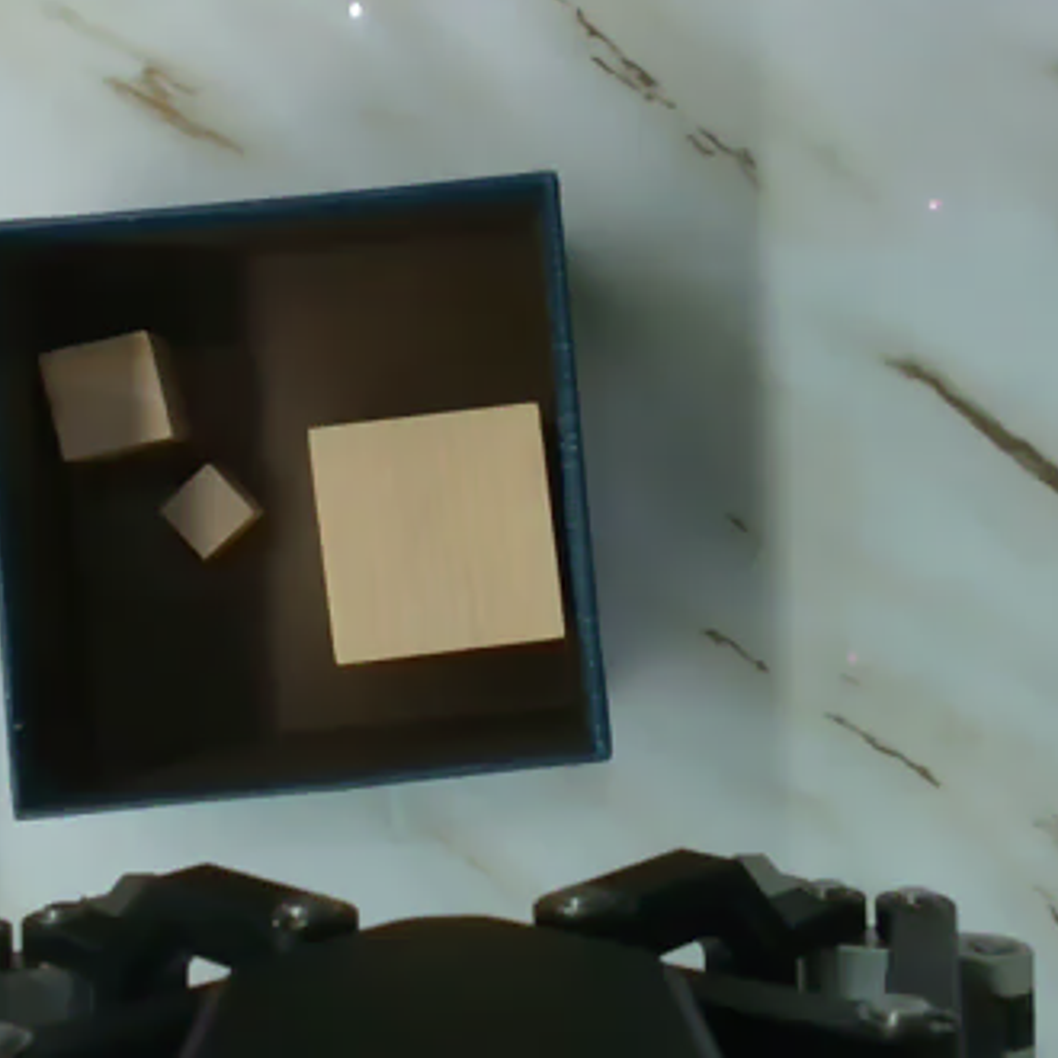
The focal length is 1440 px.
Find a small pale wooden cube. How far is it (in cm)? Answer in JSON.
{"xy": [110, 379], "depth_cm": 39.4}
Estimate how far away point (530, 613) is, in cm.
36.8
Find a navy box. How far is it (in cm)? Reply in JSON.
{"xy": [357, 306], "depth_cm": 42.3}
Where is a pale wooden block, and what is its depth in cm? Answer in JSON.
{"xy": [431, 482], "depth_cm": 36.6}
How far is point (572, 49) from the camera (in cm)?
42.7
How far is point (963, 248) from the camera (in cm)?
42.9
